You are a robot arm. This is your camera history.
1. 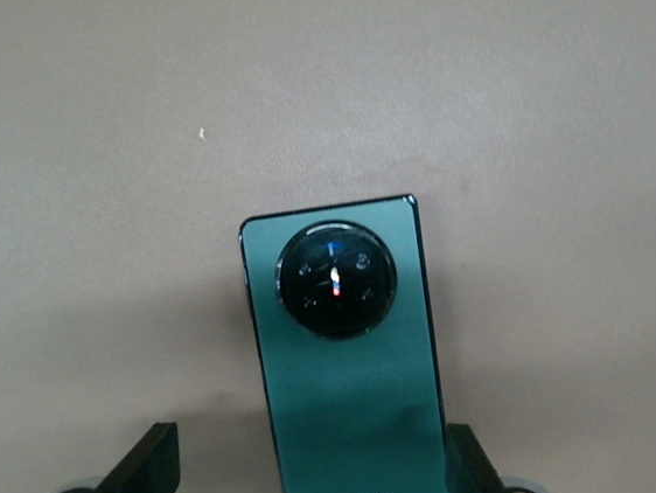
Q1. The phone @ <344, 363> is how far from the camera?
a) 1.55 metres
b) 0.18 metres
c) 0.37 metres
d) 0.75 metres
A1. b

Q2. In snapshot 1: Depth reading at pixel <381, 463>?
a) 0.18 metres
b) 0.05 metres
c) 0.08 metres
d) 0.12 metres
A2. a

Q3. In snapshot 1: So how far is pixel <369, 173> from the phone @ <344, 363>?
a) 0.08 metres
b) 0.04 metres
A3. a

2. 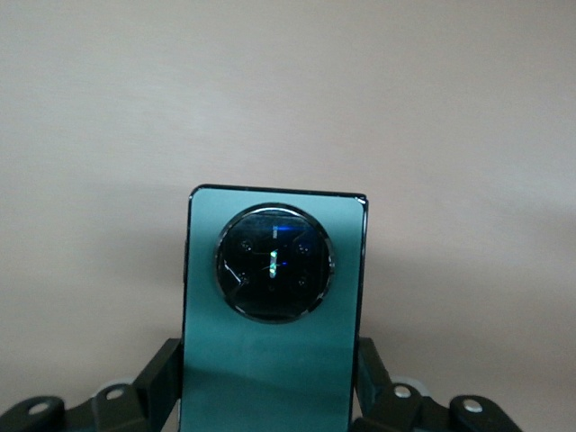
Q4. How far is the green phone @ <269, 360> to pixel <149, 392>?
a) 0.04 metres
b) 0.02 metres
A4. a

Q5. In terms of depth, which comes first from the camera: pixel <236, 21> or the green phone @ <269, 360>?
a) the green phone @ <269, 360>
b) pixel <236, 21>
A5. a

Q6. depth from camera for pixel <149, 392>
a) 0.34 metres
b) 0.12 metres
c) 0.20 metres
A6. b

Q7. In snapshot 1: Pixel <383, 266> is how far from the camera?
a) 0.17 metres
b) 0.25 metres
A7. a

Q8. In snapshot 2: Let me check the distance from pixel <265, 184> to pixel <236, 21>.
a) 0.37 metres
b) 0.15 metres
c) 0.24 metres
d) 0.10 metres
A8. d

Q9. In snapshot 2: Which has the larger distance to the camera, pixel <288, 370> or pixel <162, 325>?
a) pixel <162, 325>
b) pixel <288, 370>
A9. a

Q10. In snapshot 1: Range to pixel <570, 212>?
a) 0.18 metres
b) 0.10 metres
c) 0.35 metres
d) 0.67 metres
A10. a

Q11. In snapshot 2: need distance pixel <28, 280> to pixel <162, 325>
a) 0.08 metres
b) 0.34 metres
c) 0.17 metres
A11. a

